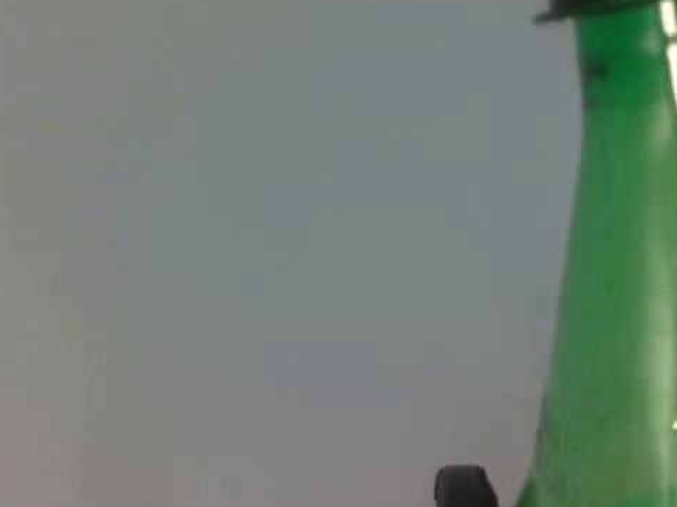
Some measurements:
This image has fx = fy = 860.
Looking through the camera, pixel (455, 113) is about 28 centimeters away.
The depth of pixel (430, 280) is 30 centimeters.
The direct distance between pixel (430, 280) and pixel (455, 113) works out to 6 centimeters.
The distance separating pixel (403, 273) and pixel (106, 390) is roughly 10 centimeters.
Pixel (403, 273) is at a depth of 29 centimeters.
